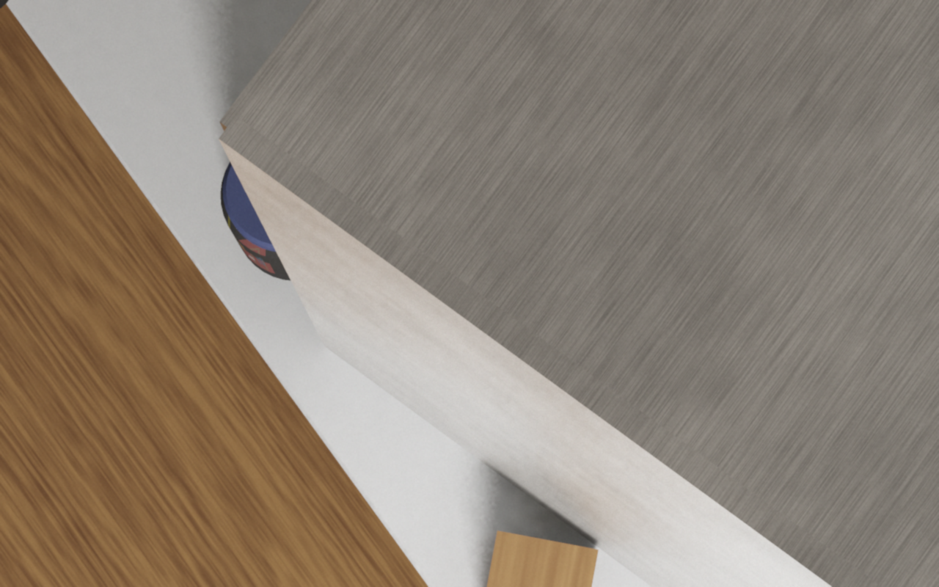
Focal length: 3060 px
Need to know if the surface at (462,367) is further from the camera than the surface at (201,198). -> No.
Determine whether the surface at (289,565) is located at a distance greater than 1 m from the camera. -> Yes.
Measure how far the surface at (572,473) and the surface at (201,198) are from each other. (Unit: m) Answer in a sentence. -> As the crow flies, the surface at (572,473) to the surface at (201,198) is 0.46 m.
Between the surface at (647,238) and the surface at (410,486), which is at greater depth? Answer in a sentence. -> Between the surface at (647,238) and the surface at (410,486), the more distant from the lens is the surface at (410,486).
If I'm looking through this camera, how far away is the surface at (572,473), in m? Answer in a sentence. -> Measured from the camera, the surface at (572,473) is 1.37 m away.
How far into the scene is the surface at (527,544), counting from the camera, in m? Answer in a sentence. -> The distance from the camera to the surface at (527,544) is 1.68 m.
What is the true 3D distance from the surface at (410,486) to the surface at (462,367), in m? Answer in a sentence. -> The surface at (410,486) and the surface at (462,367) are 0.49 m apart.
